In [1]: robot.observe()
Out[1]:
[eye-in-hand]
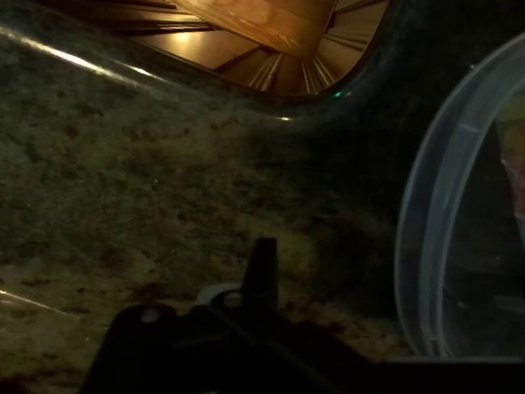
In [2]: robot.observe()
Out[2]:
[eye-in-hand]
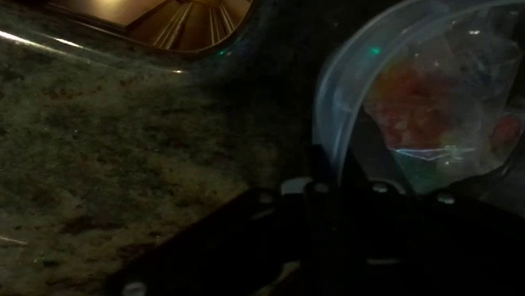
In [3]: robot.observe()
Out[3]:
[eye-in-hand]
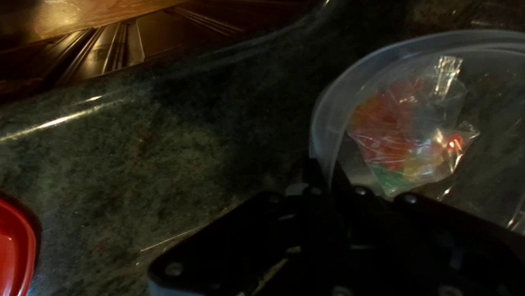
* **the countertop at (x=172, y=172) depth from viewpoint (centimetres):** 23.7
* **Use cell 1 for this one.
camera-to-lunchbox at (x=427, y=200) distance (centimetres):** 15.5
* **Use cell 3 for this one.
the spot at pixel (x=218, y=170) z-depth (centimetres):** 25.2
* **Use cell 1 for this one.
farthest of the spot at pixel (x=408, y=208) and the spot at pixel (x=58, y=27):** spot at pixel (x=58, y=27)
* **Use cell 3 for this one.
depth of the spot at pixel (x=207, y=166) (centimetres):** 24.7
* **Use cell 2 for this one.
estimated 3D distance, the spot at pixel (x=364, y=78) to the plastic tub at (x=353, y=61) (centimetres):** 0.8
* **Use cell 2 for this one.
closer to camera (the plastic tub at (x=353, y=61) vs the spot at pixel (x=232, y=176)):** plastic tub at (x=353, y=61)
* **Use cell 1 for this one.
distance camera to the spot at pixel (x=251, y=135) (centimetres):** 23.7
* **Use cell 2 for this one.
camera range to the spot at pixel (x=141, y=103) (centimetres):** 23.7
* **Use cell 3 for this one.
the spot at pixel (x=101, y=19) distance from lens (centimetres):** 93.6
